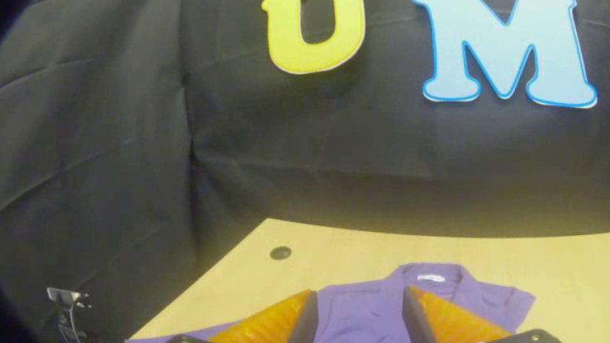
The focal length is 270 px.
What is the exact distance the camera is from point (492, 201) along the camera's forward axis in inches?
18.19

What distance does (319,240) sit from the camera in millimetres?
642

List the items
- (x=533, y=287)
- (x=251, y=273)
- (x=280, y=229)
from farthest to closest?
(x=280, y=229) > (x=251, y=273) > (x=533, y=287)

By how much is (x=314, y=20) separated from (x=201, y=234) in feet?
3.32

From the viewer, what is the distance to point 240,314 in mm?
425

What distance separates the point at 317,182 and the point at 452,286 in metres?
0.44

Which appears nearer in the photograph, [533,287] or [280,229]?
[533,287]

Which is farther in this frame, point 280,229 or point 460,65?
point 280,229

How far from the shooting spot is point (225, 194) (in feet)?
3.00

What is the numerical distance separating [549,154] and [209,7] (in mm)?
1082

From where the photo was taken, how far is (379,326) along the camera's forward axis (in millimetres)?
327

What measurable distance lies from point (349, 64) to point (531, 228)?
2.056ft

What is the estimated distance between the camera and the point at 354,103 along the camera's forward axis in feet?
1.84

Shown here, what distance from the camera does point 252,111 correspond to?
71.6 cm

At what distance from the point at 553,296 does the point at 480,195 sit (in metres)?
0.31

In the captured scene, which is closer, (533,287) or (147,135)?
(533,287)

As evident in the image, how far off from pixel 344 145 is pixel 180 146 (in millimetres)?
650

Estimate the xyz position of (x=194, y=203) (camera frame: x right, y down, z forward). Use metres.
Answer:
(-0.467, 0.146, 1.010)

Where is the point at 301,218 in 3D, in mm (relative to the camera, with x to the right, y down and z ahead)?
(-12, 160, 769)

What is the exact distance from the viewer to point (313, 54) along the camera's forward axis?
22.28 inches

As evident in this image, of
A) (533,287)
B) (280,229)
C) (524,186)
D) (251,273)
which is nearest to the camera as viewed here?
(533,287)

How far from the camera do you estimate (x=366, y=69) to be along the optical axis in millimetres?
520

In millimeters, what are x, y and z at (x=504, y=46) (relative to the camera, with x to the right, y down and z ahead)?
(362, -281, 329)
